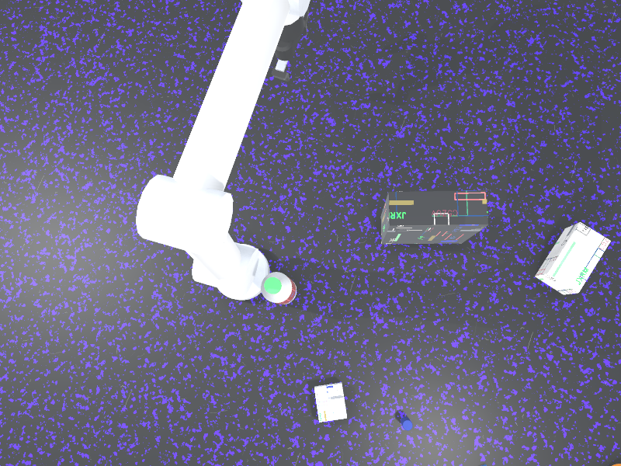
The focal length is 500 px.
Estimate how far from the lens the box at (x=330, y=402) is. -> Somewhere near 98.6 centimeters.
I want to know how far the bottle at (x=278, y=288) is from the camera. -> It's about 90.3 centimeters away.
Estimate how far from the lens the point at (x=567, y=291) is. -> About 97.9 centimeters.
